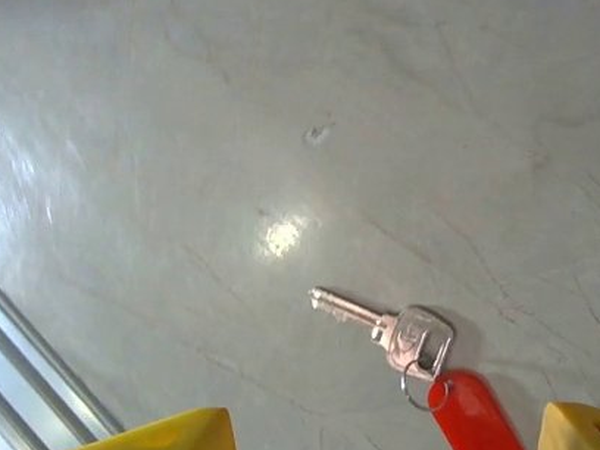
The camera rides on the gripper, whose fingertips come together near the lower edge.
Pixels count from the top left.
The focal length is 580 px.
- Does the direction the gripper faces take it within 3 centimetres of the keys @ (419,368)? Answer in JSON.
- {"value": false}
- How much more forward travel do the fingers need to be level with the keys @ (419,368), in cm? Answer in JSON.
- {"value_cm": 9.0}
